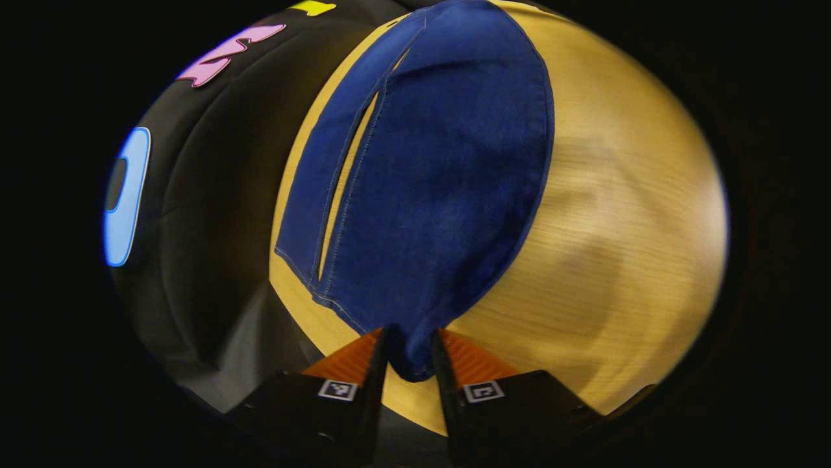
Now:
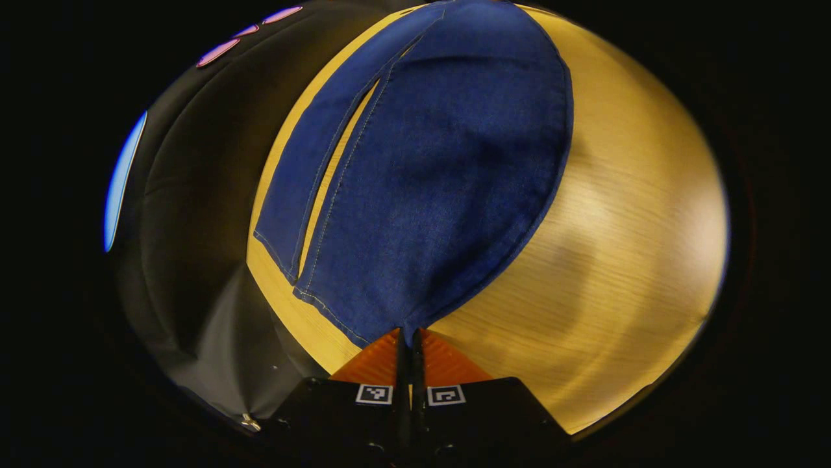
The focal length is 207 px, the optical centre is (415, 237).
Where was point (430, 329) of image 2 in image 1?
[448, 328]
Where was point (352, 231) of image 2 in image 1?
[365, 238]
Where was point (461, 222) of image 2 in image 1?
[462, 218]
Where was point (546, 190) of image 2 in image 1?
[539, 178]
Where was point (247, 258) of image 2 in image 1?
[270, 275]
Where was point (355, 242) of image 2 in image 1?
[369, 248]
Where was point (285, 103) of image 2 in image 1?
[292, 125]
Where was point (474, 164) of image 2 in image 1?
[469, 163]
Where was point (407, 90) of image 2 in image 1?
[402, 102]
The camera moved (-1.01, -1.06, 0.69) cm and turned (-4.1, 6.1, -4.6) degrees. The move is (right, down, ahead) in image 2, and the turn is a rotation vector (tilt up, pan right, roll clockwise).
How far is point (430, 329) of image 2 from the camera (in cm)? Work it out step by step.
In image 1: (448, 328)
Lens distortion: too large to triangulate
Depth by eye ~ 13.7 cm
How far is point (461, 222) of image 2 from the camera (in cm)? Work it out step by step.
In image 1: (462, 218)
Lens distortion: small
With the camera's turn undone = (462, 218) rotated by (4.1, -6.1, 4.6) degrees = (442, 206)
Parallax in x = 442 - 461 = -19 px
Pixels from centre = 442 - 415 = 27 px
Depth = (focal length * move right - pixels from centre * move ahead) / parallax = (207 * (-1.01) - 27 * 0.69) / (-19) = (-209.07 - 18.63) / (-19) = -227.7 / (-19) = 12.0 cm
